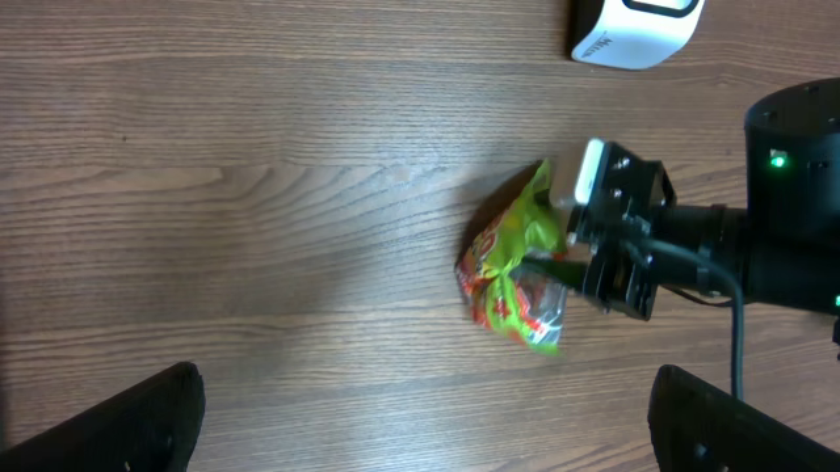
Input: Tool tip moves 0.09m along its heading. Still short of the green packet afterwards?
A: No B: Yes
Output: B
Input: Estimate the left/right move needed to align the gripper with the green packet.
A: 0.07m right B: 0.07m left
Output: A
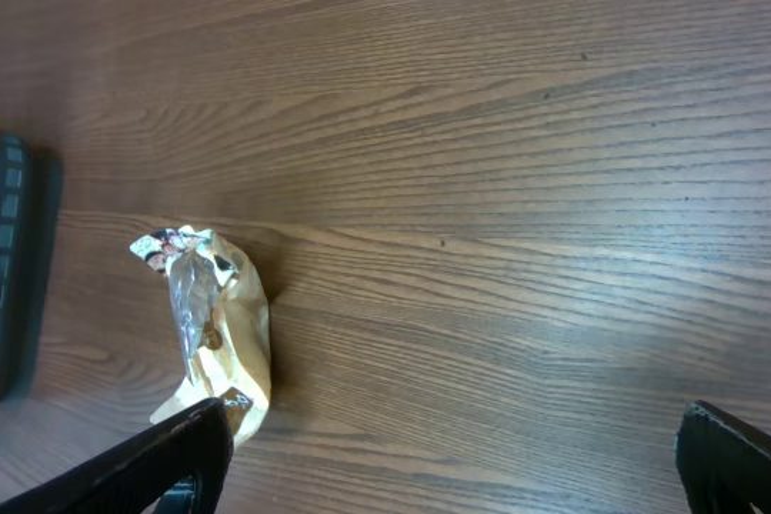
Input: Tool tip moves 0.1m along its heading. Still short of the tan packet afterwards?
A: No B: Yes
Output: B
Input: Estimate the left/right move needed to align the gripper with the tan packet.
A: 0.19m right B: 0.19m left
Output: B
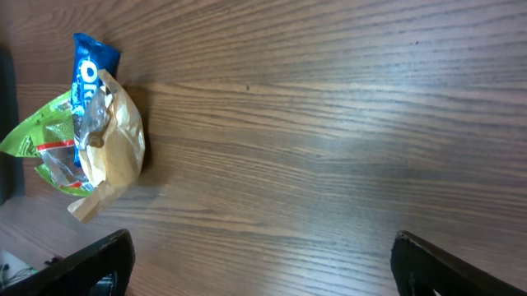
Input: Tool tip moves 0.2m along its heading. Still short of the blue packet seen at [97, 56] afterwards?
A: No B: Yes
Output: B
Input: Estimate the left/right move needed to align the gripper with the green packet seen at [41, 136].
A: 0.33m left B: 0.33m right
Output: A
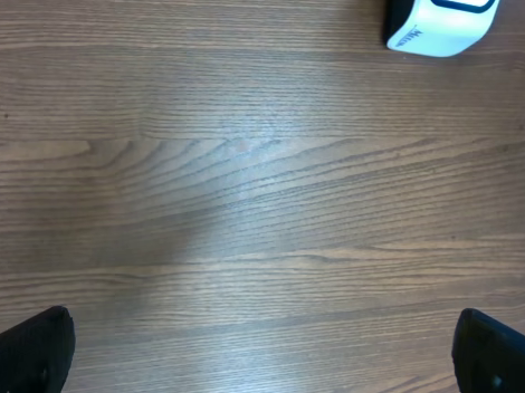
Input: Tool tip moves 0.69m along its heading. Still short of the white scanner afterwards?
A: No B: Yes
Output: A
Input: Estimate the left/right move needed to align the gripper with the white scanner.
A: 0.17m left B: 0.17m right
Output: B
